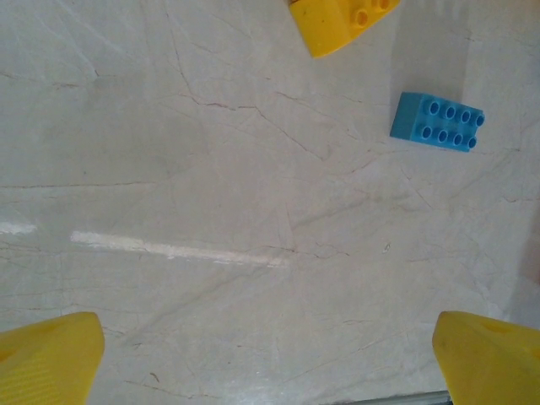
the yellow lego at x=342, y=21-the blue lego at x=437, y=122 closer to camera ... the yellow lego
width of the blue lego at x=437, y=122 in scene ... 1.2 inches
